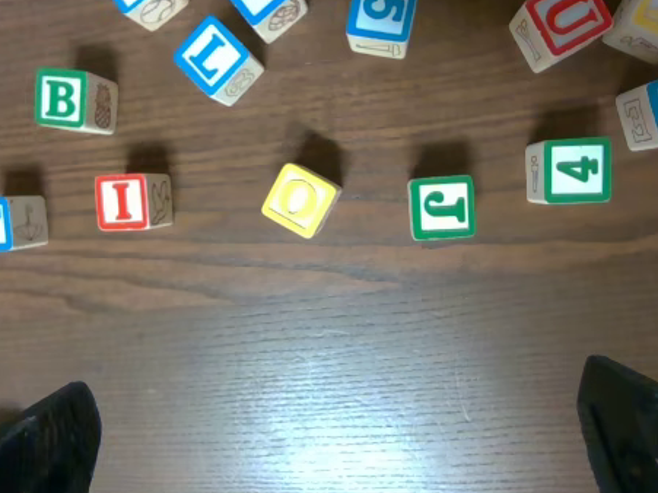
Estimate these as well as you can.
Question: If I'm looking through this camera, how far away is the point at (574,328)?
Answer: 0.260 meters

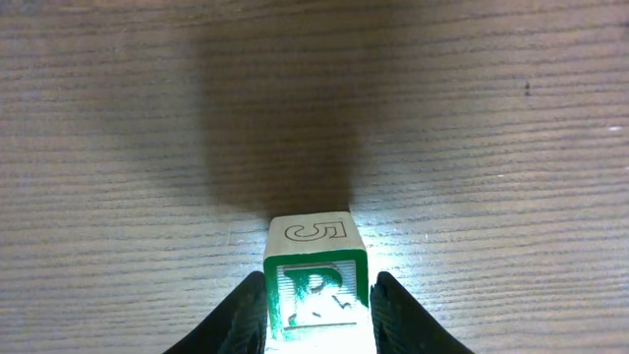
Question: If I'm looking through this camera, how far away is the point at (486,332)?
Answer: 0.137 meters

